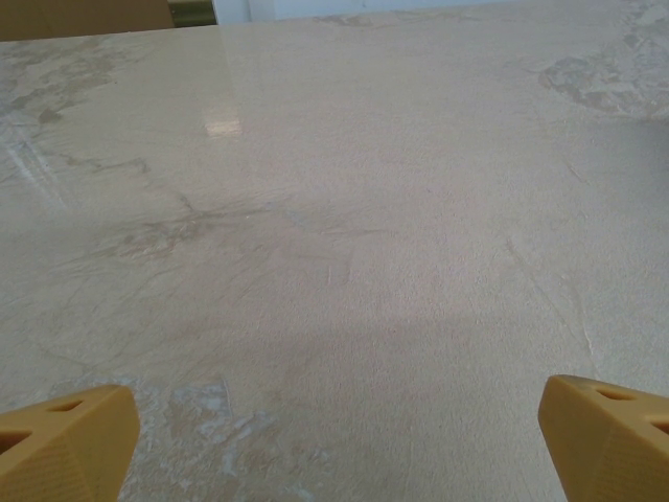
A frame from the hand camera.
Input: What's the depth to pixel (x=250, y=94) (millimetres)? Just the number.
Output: 302
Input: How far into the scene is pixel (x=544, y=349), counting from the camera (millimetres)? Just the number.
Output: 170
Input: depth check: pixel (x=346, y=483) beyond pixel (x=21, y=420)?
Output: Yep.
